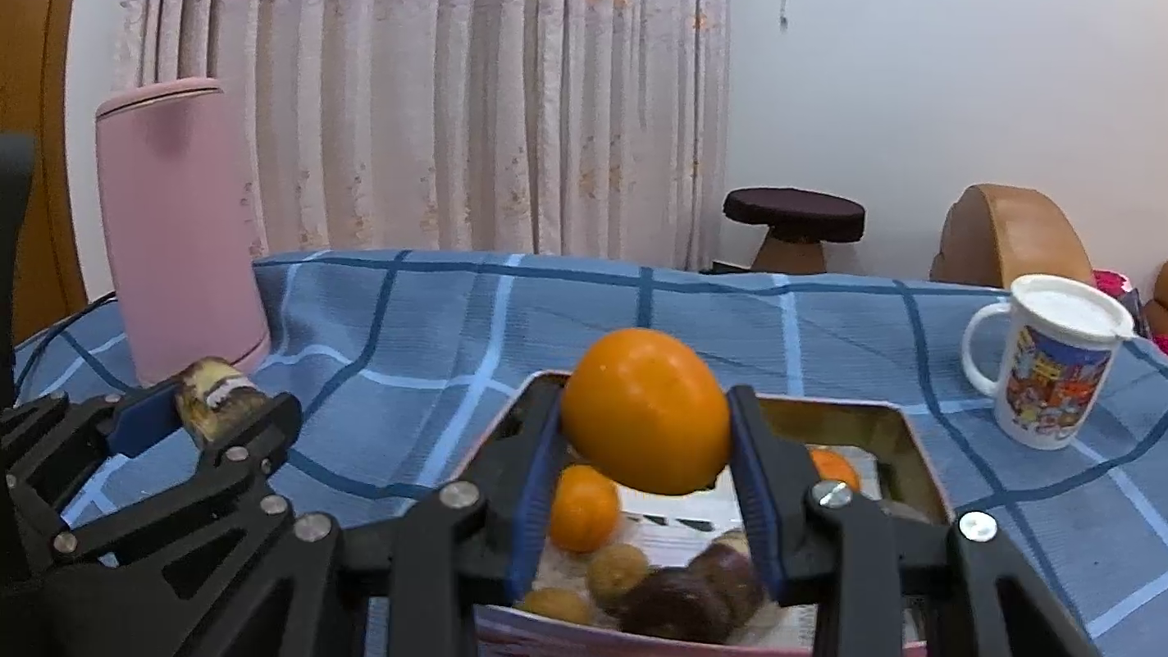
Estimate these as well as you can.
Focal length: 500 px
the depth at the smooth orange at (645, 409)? Roughly 10.0 centimetres from the viewpoint.
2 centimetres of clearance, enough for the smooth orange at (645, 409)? no
